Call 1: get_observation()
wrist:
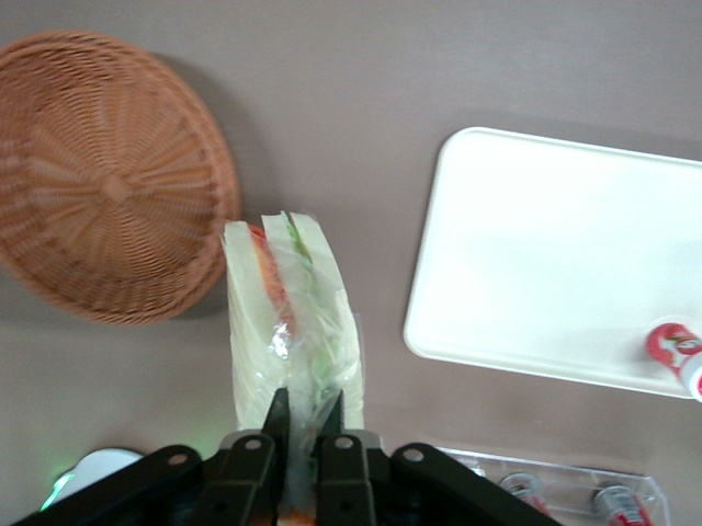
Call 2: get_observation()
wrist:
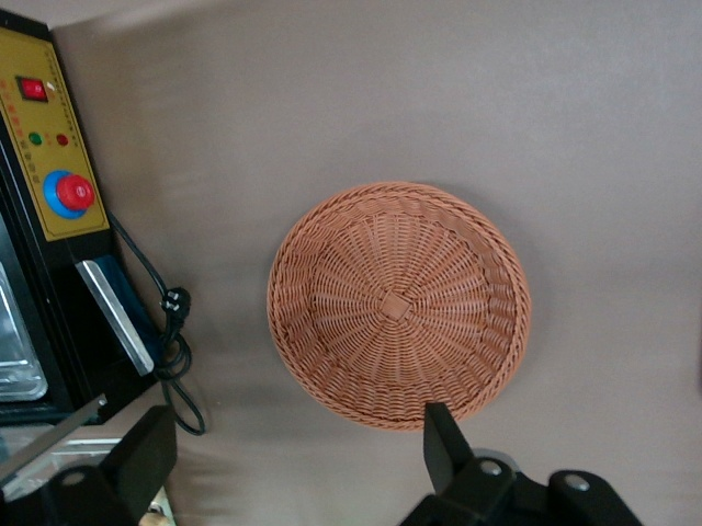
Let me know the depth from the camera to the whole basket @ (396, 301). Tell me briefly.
Somewhere near 20.3 inches.

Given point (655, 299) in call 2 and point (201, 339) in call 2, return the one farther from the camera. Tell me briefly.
It's point (201, 339) in call 2.

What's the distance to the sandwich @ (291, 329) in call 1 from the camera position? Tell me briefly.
Looks like 6.5 inches.

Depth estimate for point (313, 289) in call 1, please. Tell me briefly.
Its depth is about 7.1 inches.

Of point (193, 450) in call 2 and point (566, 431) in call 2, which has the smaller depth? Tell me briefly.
Point (566, 431) in call 2.

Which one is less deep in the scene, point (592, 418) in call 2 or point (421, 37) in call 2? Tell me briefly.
That would be point (421, 37) in call 2.

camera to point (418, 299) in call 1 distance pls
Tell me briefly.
Somewhere near 19.4 inches.

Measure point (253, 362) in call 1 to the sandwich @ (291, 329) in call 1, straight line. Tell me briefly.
approx 0.8 inches

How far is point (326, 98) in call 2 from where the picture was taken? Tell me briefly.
Around 19.0 inches.

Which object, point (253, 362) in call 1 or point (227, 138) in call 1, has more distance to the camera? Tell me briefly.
That's point (227, 138) in call 1.

